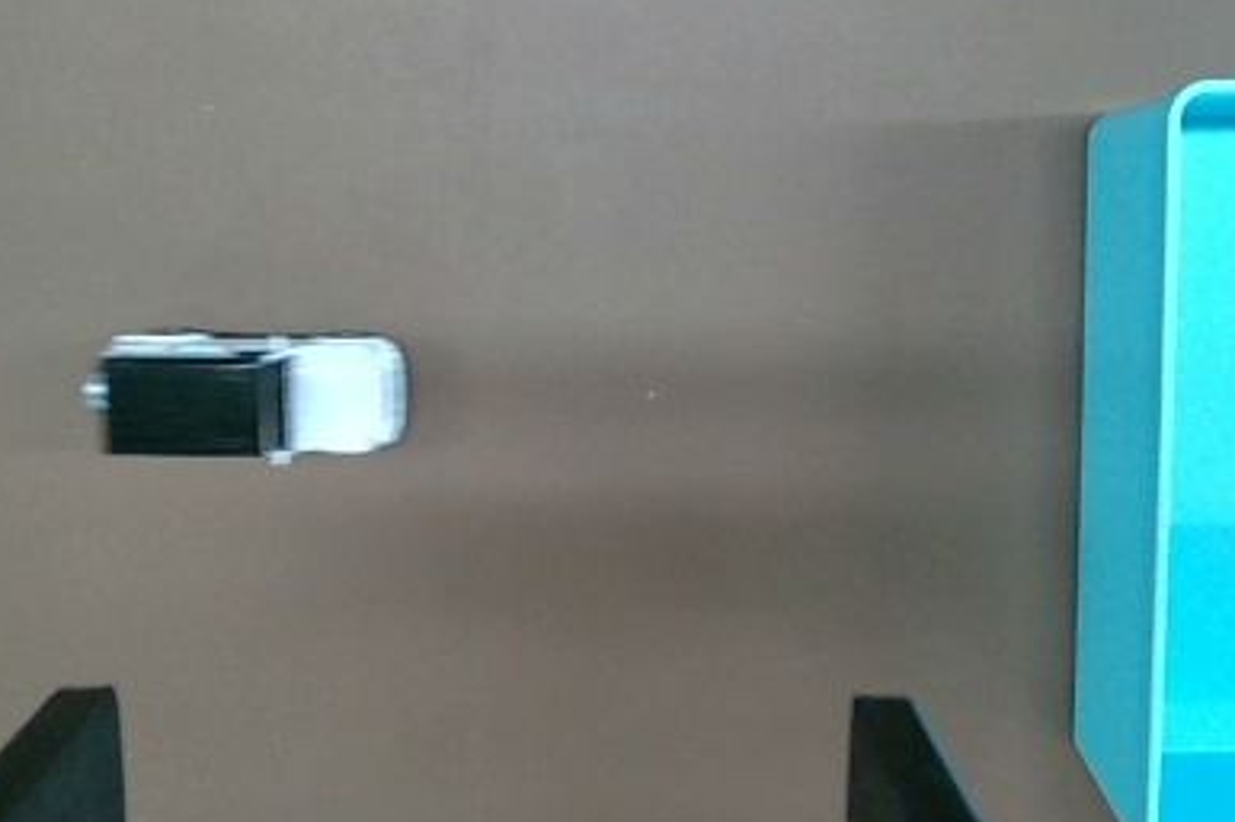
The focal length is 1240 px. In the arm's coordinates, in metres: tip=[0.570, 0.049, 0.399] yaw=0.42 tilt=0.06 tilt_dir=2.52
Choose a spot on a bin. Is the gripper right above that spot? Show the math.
Bin: at (1121, 468)
Spot straight below the gripper: (573, 347)
Error right in the image ≈ 0.227 m
Error up in the image ≈ -0.048 m
Image right, in the arm's axes = (cos(yaw), sin(yaw)) = (cos(0.42), sin(0.42)) = (0.913, 0.408)
Image up, in the arm's axes = (-sin(yaw), cos(yaw)) = (-0.408, 0.913)
Move = error right · image right + error up · image up = 0.227 · (0.913, 0.408) + (-0.048) · (-0.408, 0.913) = (0.227, 0.049) m
New position = tip + move = (0.570, 0.049) + (0.227, 0.049) = (0.797, 0.098) m
Length of the move = √(0.227² + 0.049²) = 0.232 m
Lined up (within 0.02 m)? 0.232 ≥ 0.02, so no
